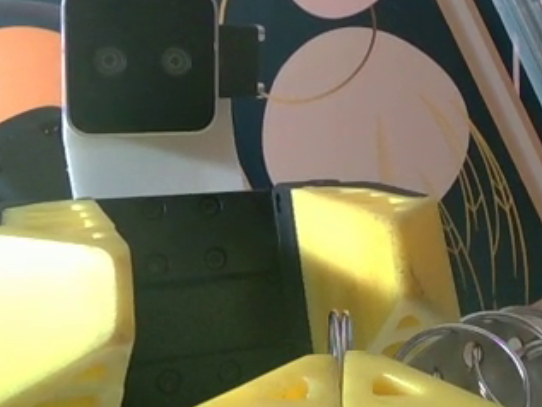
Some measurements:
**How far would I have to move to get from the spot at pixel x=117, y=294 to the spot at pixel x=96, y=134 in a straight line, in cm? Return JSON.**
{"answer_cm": 9.8}

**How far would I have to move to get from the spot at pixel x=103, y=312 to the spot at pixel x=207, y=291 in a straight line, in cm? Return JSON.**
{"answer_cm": 8.3}

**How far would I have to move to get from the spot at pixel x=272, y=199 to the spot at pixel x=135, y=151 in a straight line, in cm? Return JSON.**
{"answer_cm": 4.1}

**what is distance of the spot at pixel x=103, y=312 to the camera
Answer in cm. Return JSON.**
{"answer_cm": 10.4}

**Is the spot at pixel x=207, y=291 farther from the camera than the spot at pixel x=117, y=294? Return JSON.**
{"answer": true}

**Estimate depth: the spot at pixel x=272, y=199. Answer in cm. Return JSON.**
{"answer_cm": 19.4}

